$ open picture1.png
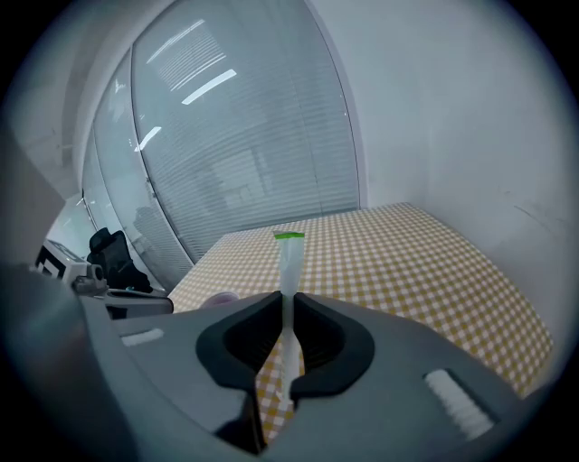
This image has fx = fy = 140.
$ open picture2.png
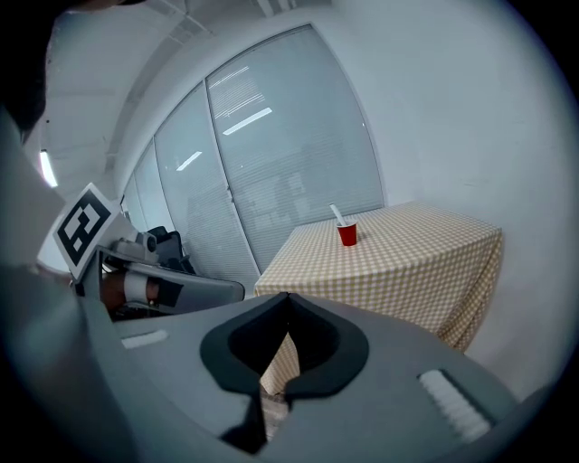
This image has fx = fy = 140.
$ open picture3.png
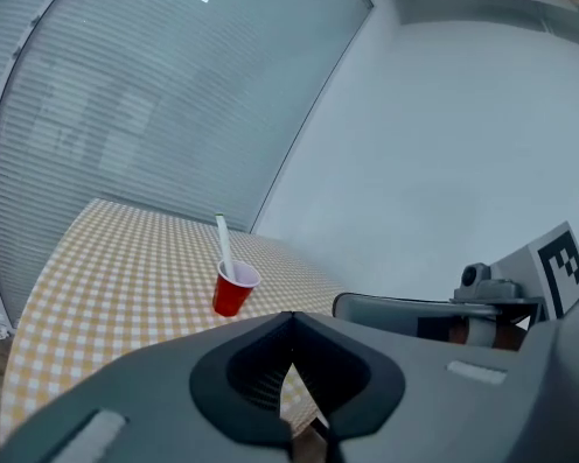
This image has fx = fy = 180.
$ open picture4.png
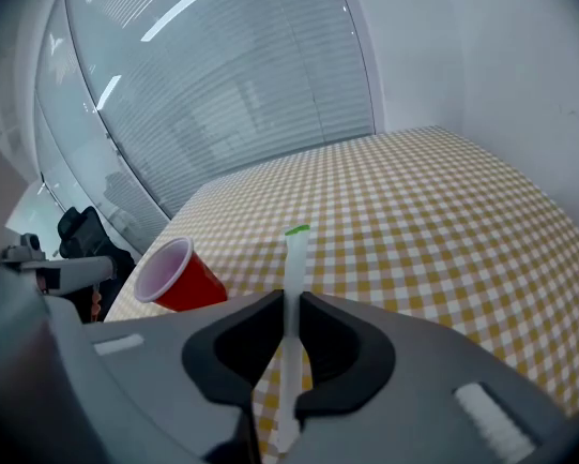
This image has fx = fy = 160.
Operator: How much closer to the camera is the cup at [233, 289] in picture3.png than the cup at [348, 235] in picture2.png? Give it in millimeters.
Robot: 167
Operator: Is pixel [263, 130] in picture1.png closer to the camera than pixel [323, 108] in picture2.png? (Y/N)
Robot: Y
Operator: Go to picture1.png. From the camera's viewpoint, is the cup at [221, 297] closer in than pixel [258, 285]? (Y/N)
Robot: Y
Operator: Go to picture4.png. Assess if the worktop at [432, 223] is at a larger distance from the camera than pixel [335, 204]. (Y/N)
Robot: N
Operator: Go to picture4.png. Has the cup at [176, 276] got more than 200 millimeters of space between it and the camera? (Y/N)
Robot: N
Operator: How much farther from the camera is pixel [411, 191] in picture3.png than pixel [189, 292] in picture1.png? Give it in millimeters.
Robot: 210
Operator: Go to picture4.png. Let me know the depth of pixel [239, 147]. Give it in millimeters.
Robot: 464
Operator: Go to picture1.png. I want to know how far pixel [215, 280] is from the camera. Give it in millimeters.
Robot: 308
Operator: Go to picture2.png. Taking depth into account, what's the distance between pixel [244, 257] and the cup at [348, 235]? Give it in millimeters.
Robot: 1001
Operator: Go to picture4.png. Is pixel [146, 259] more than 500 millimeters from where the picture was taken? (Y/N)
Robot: N
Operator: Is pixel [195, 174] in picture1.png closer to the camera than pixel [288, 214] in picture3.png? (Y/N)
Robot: Y
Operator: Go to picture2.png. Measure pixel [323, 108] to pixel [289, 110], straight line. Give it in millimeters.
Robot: 217
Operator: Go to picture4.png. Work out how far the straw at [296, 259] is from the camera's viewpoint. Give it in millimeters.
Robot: 112
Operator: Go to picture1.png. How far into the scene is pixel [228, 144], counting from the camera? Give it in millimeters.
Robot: 446
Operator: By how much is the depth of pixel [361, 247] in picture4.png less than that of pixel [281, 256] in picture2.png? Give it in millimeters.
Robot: 341
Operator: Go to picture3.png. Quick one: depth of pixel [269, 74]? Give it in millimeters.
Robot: 525
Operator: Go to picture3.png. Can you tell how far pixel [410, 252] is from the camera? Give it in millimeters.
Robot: 489
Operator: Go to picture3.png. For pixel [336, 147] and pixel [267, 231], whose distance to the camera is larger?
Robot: pixel [267, 231]
